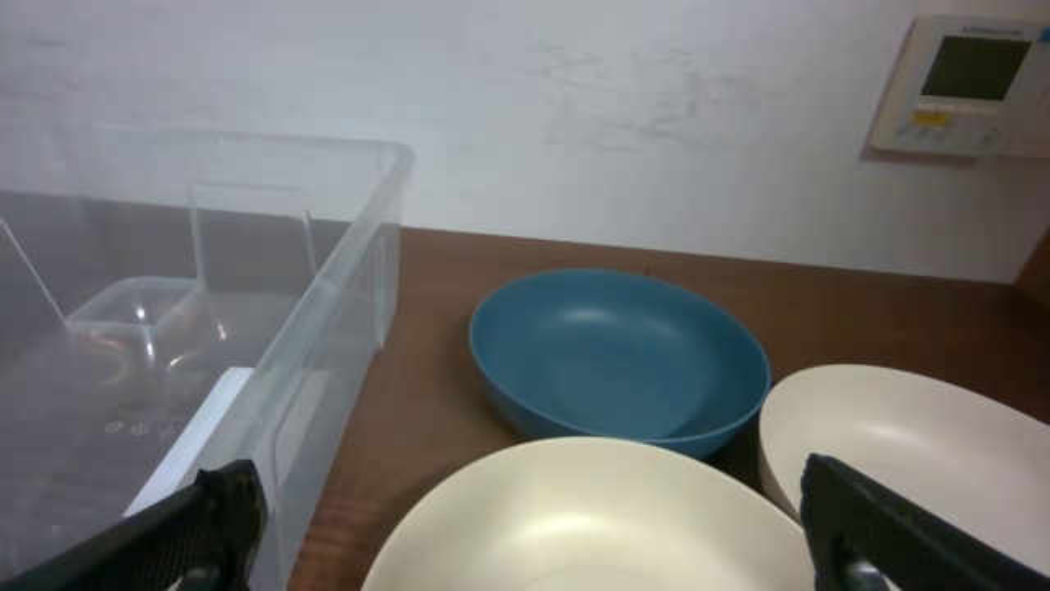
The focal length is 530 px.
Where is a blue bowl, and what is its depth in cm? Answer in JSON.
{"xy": [614, 358], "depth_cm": 42.1}
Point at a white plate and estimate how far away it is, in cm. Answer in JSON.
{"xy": [578, 514], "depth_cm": 28.1}
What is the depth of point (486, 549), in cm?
26.1
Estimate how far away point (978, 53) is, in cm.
50.2
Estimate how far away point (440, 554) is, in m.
0.242
